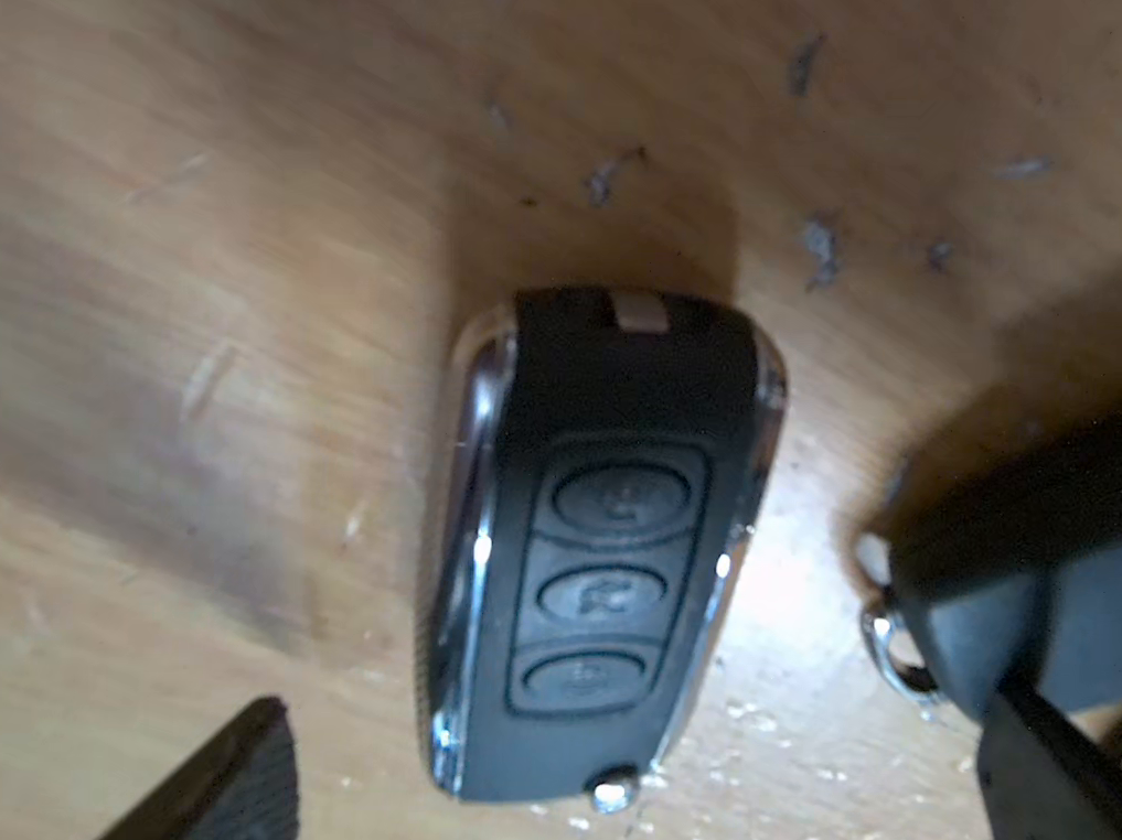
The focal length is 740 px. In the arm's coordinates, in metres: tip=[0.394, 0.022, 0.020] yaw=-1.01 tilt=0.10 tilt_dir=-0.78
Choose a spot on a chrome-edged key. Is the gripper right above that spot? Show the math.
Chrome-edged key: pixel (599, 545)
Where the gripper would land: (629, 729)
Error right in the picture: about -0.004 m
Error up in the picture: about 0.035 m
Picture right, in the arm's axes = (cos(yaw), sin(yaw)) = (cos(-1.01), sin(-1.01)) = (0.532, -0.847)
Picture up, in the arm's axes = (-sin(yaw), cos(yaw)) = (0.847, 0.532)
Move = error right * picture right + error up * picture up = -0.004 * (0.532, -0.847) + 0.035 * (0.847, 0.532) = (0.028, 0.022) m
Goal = tip + move = (0.394, 0.022) + (0.028, 0.022) = (0.422, 0.044) m
Distance to move = sqrt(0.028^2 + 0.022^2) = 0.036 m
Lined up (within 0.02 m)? 0.036 >= 0.02, so no
